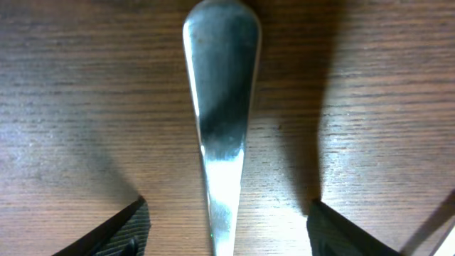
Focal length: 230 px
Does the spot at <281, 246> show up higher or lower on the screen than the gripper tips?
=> Lower
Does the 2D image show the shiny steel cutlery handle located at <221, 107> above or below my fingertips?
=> Above
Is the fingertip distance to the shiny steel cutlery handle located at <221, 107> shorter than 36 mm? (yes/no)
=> No
